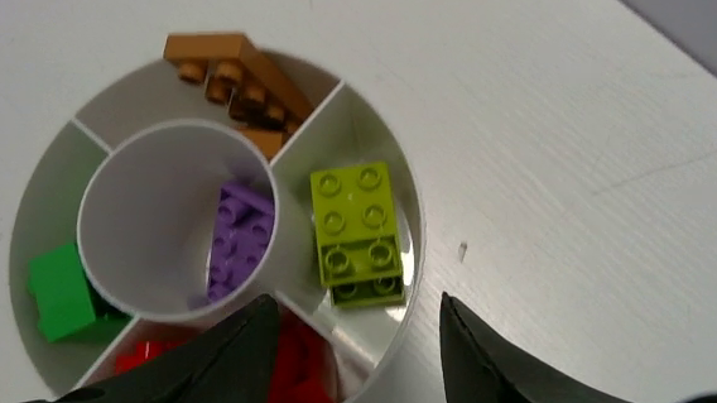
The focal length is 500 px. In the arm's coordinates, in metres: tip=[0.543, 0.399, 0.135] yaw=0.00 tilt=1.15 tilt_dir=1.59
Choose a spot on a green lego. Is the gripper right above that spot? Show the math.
Green lego: pixel (71, 307)
Where the gripper would land: (377, 339)
Gap right in the picture: about -0.102 m
Gap up in the picture: about 0.003 m
Picture right, in the arm's axes = (cos(yaw), sin(yaw)) = (cos(0.00), sin(0.00)) = (1.000, 0.000)
Picture up, in the arm's axes = (-sin(yaw), cos(yaw)) = (0.000, 1.000)
Move = gap right * picture right + gap up * picture up = -0.102 * (1.000, 0.000) + 0.003 * (0.000, 1.000) = (-0.102, 0.003) m
Target = tip + move = (0.543, 0.399) + (-0.102, 0.003) = (0.441, 0.402) m
Distance to move = sqrt((-0.102)^2 + 0.003^2) = 0.102 m
Lined up (within 0.02 m)? 0.102 >= 0.02, so no
